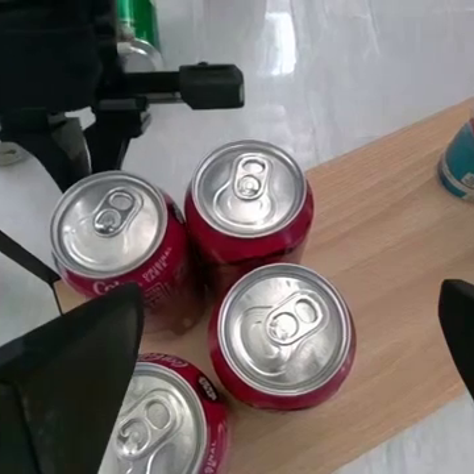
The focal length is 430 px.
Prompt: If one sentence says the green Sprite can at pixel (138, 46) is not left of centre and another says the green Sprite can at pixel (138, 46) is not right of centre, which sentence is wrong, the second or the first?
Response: the first

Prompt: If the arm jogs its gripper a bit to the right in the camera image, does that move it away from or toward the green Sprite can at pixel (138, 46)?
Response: away from

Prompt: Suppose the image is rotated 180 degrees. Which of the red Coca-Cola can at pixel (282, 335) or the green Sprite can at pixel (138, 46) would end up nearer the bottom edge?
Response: the green Sprite can

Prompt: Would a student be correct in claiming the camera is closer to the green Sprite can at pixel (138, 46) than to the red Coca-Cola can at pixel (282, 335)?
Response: no

